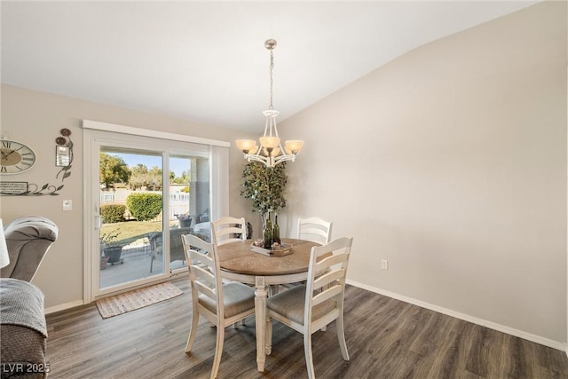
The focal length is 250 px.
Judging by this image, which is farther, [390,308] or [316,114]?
[316,114]

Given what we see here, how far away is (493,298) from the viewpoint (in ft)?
8.04

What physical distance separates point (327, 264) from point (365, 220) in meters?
1.88

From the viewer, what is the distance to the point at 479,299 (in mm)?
2525

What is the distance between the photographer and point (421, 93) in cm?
291

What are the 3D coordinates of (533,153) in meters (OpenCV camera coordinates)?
(2.27, -0.33, 2.25)

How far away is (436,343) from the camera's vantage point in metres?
2.21

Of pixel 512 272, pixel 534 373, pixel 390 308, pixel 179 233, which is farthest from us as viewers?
pixel 179 233

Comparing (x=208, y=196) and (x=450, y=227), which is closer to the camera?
(x=450, y=227)

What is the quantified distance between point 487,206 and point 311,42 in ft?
8.07

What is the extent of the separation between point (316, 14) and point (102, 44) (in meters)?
1.93

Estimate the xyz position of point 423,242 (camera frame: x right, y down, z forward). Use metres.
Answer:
(1.62, 0.62, 2.88)

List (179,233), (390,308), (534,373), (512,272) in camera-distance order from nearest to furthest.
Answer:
1. (534,373)
2. (512,272)
3. (390,308)
4. (179,233)

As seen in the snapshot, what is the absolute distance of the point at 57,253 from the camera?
266 cm

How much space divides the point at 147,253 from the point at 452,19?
4.53 m

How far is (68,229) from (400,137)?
3.96 m

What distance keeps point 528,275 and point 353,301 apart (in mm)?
1680

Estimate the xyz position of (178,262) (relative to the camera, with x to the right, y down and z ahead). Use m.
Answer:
(-1.58, 1.09, 3.72)

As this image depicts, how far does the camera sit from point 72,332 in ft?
7.54

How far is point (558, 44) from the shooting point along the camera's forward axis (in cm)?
215

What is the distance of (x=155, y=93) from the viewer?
2.96 meters

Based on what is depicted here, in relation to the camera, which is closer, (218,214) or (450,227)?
(450,227)

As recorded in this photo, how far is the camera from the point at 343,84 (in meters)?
3.54
